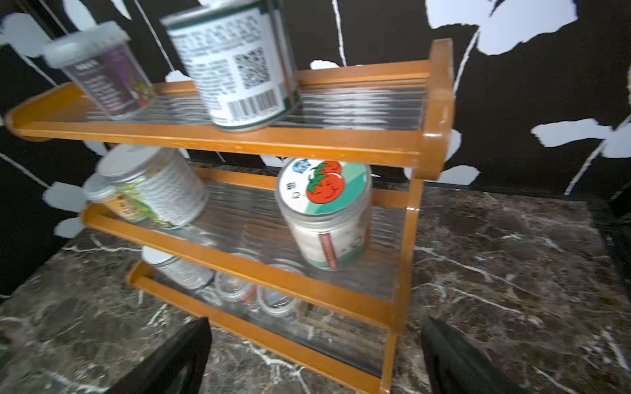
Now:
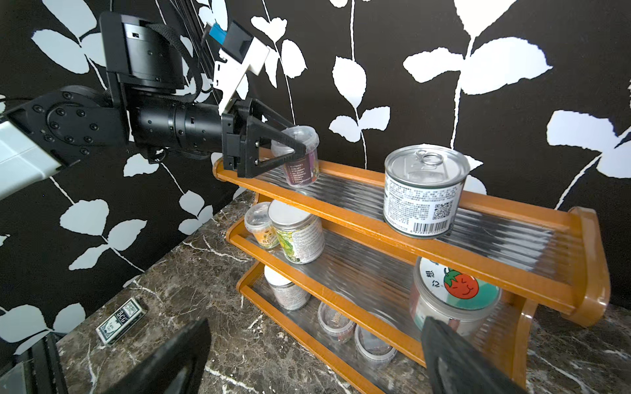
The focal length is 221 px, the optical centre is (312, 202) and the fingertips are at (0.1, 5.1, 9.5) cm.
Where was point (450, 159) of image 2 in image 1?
out of view
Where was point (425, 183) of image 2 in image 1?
[196, 13]
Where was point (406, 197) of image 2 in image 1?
[192, 56]
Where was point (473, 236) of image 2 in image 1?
[327, 114]
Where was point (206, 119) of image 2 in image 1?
out of view
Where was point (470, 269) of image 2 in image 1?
[302, 146]
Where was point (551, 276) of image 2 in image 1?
[400, 129]
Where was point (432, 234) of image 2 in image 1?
[262, 118]
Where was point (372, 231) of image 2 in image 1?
[193, 139]
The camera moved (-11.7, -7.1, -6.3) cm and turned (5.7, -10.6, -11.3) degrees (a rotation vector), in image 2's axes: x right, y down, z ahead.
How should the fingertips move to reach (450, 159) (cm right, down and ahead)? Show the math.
Same point in image 1: out of view, so can't triangulate
Estimated depth ≈ 21.7 cm
Right of the camera ≈ 13.6 cm
Down from the camera ≈ -4.0 cm
Offset = (right, down, depth) - fingertips = (13.6, -4.0, 21.7) - (0.1, 5.1, 9.5) = (13.5, -9.1, 12.2) cm
Between the fingers? no
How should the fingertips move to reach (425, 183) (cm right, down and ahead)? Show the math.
Same point in image 1: (196, 13)
Lens distortion: small
Without the rotation = (196, 13) rotated by (-5.7, 10.6, 11.3) degrees = (281, 45)
Parallax in x = 281 - 425 = -144 px
Pixels from centre = 281 - 312 = -31 px
Depth = (focal length * move right - pixels from centre * move ahead) / parallax = (221 * (-11.7) - (-31) * (-6.3)) / (-144) = (-2585.7 - 195.3) / (-144) = -2781 / (-144) = 19.3 cm
Right of the camera = (x - centre x) * depth / focal length = (425 - 312) * 19.3 / 221 = 9.9 cm
Down from the camera = (y - centre y) * depth / focal length = (183 - 202) * 19.3 / 221 = -1.7 cm
Offset = (right, down, depth) - fingertips = (9.9, -1.7, 19.3) - (0.1, 5.1, 9.5) = (9.8, -6.8, 9.8) cm
Between the fingers? no
